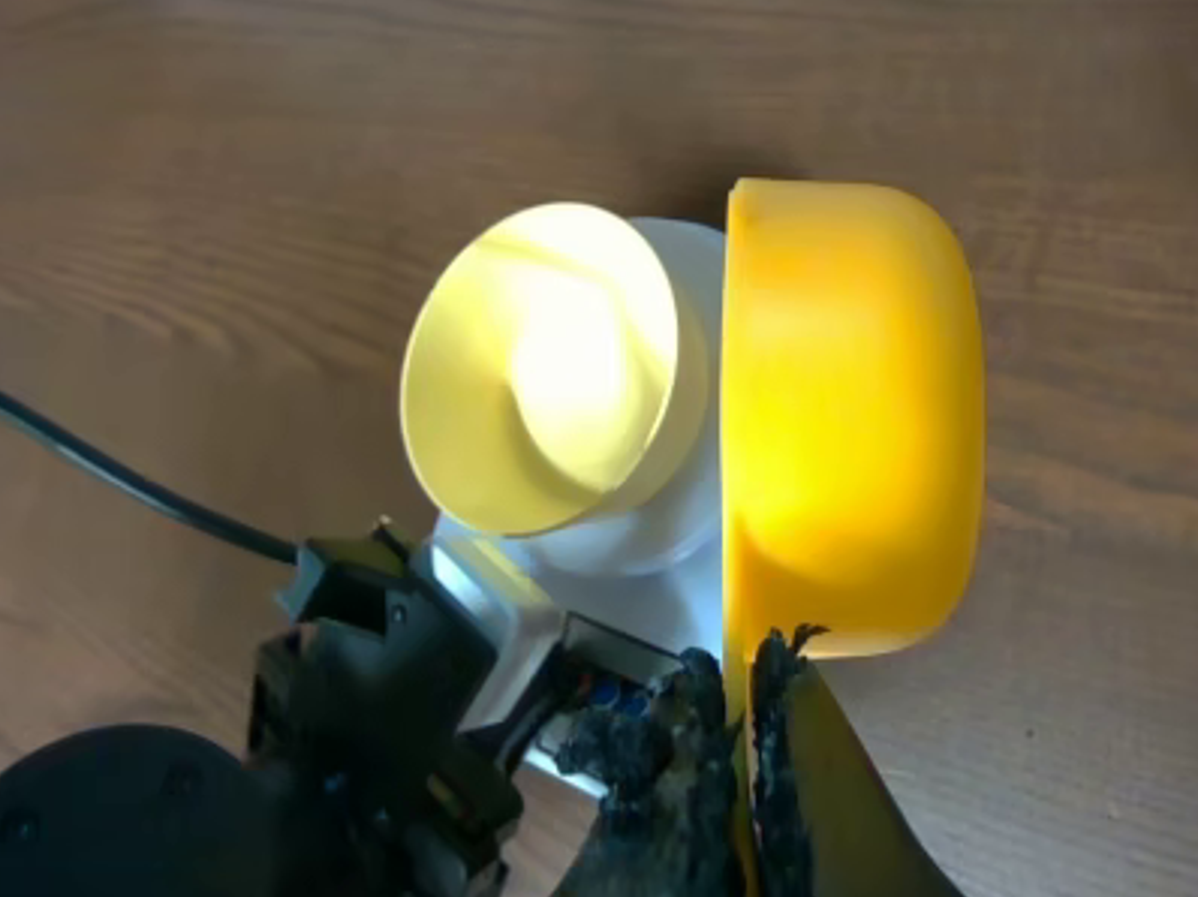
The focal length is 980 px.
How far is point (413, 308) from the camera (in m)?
0.489
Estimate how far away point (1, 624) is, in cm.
58.2
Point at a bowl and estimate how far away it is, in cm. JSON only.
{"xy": [558, 356], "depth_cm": 38.2}
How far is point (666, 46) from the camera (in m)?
0.457
